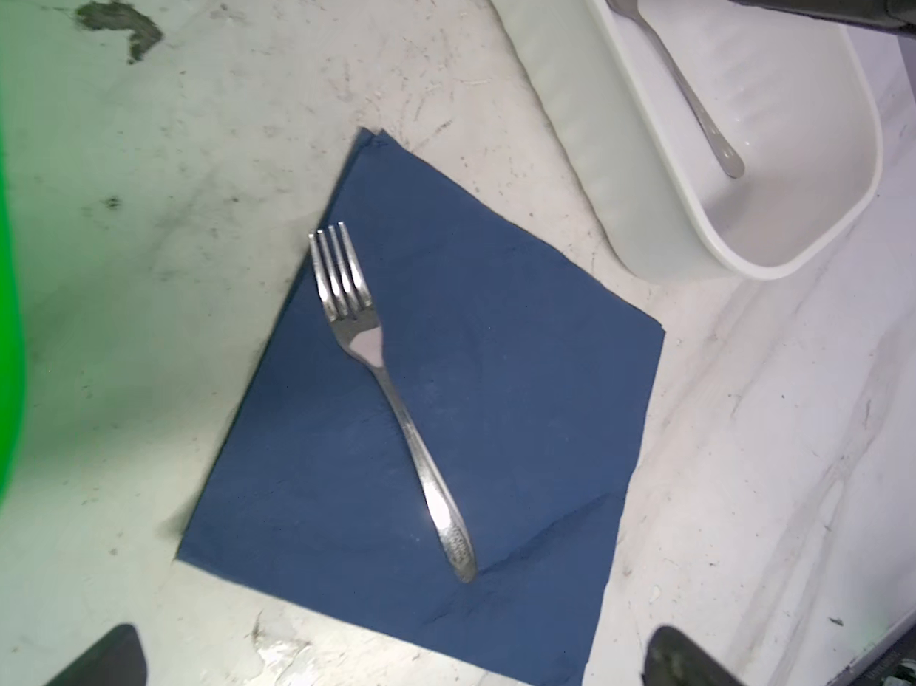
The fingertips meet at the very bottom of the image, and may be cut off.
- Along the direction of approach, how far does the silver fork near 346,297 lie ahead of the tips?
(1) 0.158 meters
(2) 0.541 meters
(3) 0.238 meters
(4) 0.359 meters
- (1)
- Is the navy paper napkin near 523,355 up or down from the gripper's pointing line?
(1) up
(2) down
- (2)
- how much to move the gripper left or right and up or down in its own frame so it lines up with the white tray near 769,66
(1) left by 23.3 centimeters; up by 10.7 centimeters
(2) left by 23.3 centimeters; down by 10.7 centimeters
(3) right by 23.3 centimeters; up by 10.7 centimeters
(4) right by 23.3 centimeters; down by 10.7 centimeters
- (3)
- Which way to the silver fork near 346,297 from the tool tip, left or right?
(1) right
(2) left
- (2)
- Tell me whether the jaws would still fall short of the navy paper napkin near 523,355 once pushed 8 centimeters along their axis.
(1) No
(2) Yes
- (2)
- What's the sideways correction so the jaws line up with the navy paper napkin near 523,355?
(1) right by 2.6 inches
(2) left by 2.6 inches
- (1)
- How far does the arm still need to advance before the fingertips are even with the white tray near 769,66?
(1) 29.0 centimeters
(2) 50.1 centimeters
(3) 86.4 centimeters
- (1)
